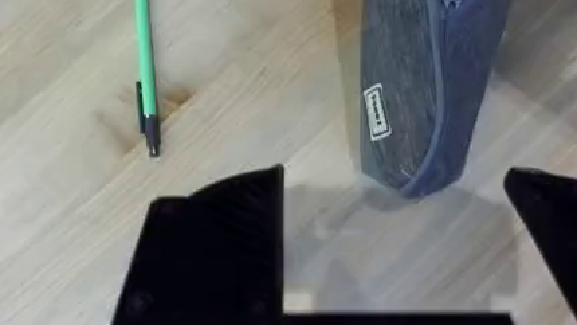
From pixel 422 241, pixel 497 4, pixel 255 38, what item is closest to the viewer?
pixel 497 4

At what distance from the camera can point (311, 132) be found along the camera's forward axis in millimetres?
385

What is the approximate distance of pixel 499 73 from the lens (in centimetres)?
38.2

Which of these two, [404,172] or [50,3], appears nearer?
[404,172]

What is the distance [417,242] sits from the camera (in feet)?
1.210

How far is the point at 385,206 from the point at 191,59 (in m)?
0.196

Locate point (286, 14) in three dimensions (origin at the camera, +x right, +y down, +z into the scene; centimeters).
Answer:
(-0.2, -12.3, 39.9)

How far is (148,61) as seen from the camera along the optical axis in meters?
0.395

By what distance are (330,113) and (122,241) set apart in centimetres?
19.1

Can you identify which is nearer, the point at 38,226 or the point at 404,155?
the point at 404,155

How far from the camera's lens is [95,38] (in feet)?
1.337

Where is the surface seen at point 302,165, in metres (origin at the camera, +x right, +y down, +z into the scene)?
(0.011, 0.002, 0.382)

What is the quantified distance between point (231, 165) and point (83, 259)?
0.444 feet

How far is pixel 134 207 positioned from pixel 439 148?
0.234m

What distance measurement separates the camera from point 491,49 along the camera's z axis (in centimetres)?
34.6

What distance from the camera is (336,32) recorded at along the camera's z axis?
39.4 cm

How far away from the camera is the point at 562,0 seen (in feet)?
1.267

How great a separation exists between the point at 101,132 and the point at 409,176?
24.6 centimetres

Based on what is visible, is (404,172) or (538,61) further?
(538,61)

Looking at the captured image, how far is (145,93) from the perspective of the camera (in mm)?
389

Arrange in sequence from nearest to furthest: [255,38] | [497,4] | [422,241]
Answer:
[497,4]
[422,241]
[255,38]

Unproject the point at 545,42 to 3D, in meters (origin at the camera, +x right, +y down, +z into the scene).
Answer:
(0.203, -0.095, 0.383)

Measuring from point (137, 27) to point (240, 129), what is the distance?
122 mm
